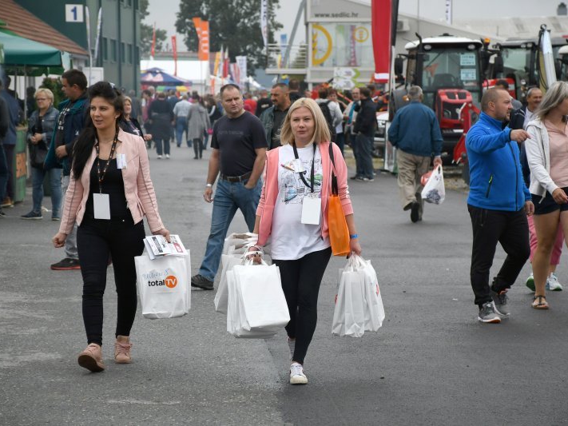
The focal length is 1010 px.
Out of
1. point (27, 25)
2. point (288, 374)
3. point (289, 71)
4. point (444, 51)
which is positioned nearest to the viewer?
point (288, 374)

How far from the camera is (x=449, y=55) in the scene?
2440 cm

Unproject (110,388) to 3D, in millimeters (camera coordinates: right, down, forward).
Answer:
(-1004, 1014, 5839)

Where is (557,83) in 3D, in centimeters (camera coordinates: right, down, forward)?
(221, -105, 814)

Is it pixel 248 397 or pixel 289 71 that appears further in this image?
pixel 289 71

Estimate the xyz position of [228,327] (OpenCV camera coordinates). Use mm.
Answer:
(-314, 652, 5744)

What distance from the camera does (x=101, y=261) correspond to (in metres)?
6.24

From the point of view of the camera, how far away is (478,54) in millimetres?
24328

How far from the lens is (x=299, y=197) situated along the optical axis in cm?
596

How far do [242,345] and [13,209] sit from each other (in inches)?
377

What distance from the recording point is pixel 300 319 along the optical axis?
5.96m

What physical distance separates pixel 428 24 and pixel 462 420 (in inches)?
2168

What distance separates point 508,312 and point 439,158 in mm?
5532

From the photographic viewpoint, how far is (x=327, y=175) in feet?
19.5

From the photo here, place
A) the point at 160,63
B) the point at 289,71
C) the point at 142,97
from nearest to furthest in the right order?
1. the point at 142,97
2. the point at 289,71
3. the point at 160,63

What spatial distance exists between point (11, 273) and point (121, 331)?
399 cm

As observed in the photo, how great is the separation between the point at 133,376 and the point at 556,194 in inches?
146

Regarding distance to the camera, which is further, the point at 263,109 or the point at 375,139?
the point at 375,139

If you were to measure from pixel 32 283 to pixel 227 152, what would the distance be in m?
2.25

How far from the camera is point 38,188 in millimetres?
14266

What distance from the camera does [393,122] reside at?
586 inches

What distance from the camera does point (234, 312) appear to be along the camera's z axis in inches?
224

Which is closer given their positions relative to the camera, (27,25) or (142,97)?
(27,25)
